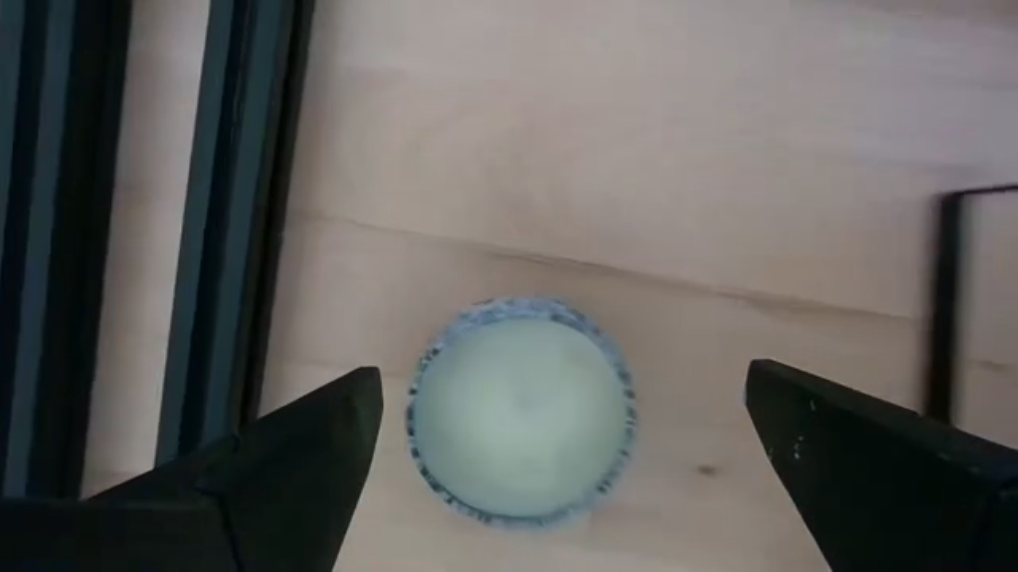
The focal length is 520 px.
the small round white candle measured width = 60 mm.
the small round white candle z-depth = 137 mm.
